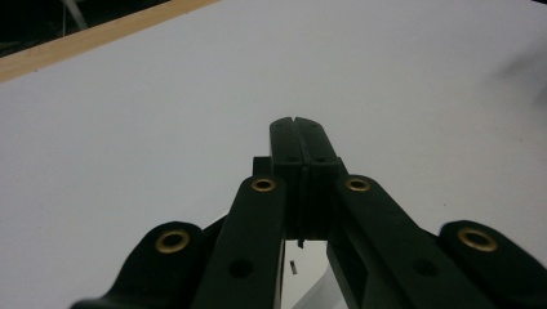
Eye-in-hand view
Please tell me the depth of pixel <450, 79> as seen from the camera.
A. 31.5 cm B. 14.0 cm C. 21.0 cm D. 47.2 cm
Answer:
A. 31.5 cm
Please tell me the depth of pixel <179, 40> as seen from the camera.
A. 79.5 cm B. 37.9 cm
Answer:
B. 37.9 cm
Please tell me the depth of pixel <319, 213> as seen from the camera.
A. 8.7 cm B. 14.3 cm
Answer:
A. 8.7 cm
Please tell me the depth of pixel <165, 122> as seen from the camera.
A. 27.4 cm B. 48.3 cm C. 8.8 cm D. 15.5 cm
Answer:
A. 27.4 cm
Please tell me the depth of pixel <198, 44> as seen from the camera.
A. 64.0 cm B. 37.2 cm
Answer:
B. 37.2 cm
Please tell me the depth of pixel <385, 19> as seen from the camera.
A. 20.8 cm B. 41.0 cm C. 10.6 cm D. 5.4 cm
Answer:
B. 41.0 cm
